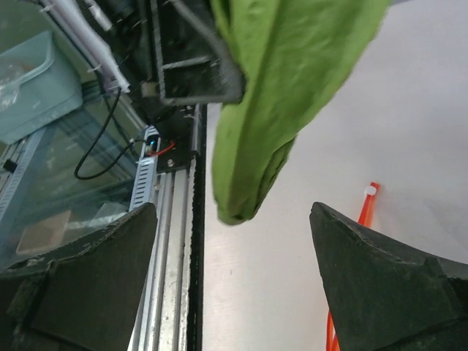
the strip at pixel column 365, row 212 distance from lens: 0.395 m.
the strip at pixel column 365, row 212 sideways distance from gripper: Right by 0.182 m.
